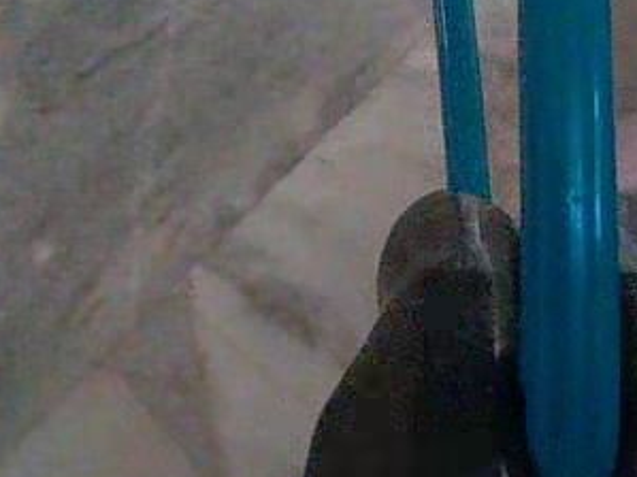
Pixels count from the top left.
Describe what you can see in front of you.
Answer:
I see a grey and beige stone-like floor with angular pale shapes in its pattern. On the right are two shiny blue bars, one thin and one thick. Beside them is a dark object with a rounded, brownish-grey end, and the picture is rather blurry.
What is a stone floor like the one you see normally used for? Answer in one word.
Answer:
Walking
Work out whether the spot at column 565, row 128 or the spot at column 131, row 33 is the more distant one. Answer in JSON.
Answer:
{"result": "spot at column 131, row 33"}
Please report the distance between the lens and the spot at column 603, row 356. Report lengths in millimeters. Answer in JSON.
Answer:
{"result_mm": 59}
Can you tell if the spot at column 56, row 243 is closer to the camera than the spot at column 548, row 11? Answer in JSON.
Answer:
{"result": false}
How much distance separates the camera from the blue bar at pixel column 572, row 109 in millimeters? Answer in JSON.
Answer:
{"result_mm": 61}
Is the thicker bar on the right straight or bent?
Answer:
The thicker bar is straight.
